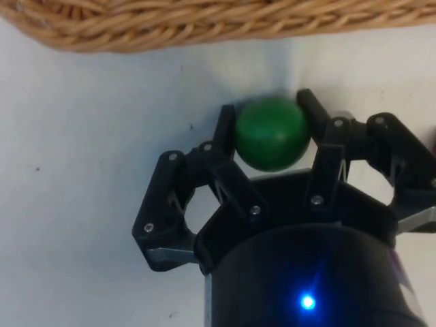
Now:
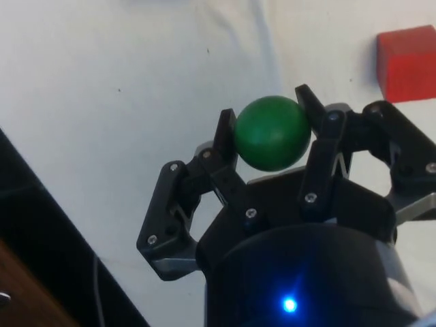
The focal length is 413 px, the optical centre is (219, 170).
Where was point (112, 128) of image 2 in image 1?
[21, 216]
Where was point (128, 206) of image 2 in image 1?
[43, 306]
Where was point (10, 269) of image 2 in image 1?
out of view
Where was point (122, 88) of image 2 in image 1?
[42, 165]
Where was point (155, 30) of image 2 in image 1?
[105, 88]
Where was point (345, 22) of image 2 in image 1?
[404, 102]
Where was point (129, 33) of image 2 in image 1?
[57, 88]
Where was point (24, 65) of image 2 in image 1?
out of view
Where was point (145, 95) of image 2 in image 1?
[80, 176]
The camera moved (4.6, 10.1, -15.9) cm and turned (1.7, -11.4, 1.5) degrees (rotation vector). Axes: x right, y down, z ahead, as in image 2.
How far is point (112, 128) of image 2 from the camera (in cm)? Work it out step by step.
In image 1: (21, 216)
Lens distortion: small
Without the rotation = (21, 216) rotated by (-1.7, 11.4, -1.5) degrees = (115, 229)
Parallax in y = 229 - 128 = 101 px
Pixels from centre = 229 - 170 = 59 px
Depth = (focal length · move down - pixels from centre · move ahead) / parallax = (413 · 10.1 - 59 · (-15.9)) / 101 = (4171.3 - (-938.1)) / 101 = 5109.4 / 101 = 50.6 cm
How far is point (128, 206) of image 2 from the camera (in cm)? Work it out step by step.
In image 1: (43, 306)
Lens distortion: small
Without the rotation = (43, 306) rotated by (-1.7, 11.4, -1.5) degrees = (136, 314)
Parallax in y = 314 - 206 = 108 px
Pixels from centre = 314 - 170 = 144 px
Depth = (focal length · move down - pixels from centre · move ahead) / parallax = (413 · 10.1 - 144 · (-15.9)) / 108 = (4171.3 - (-2289.6)) / 108 = 6460.9 / 108 = 59.8 cm
